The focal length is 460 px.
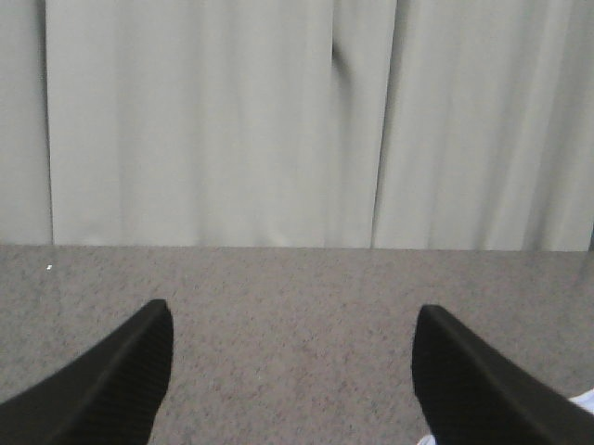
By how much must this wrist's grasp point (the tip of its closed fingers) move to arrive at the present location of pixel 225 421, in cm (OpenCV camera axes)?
(-5.5, 13.5, 23.9)

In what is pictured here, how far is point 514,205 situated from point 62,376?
74.4 centimetres

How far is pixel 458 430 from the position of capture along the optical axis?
0.294 feet

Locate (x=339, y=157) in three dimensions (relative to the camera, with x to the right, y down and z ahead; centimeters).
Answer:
(5.9, -6.7, 65.0)

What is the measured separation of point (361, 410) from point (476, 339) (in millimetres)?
319

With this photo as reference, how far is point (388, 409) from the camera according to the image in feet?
1.262

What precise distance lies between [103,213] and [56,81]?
16.9cm

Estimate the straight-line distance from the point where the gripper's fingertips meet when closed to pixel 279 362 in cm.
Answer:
33.0

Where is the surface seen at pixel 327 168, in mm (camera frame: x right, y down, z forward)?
(42, -51, 650)

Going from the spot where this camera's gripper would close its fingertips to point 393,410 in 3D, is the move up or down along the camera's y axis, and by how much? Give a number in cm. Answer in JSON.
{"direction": "down", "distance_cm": 13.9}

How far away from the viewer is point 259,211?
65.1 centimetres

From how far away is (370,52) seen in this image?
0.594 m

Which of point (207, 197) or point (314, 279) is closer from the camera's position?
point (314, 279)

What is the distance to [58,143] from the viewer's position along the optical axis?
0.556 metres

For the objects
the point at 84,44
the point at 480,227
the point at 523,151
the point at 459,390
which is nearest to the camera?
the point at 459,390

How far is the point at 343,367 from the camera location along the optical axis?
428 mm

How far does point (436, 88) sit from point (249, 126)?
0.853 ft

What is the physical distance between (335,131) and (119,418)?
0.582 m

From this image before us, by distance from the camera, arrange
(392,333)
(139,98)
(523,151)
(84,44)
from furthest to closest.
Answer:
1. (523,151)
2. (139,98)
3. (84,44)
4. (392,333)

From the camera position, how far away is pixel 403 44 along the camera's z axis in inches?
23.67

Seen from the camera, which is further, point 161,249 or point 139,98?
point 161,249

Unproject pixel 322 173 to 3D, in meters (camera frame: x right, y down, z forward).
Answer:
(0.035, -0.042, 0.640)

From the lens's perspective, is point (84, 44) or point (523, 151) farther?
point (523, 151)

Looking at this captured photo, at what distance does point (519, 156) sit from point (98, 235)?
23.94 inches

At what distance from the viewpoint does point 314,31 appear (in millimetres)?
567

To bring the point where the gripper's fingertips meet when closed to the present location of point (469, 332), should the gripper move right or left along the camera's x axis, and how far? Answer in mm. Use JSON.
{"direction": "right", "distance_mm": 37}

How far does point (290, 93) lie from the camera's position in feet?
1.938
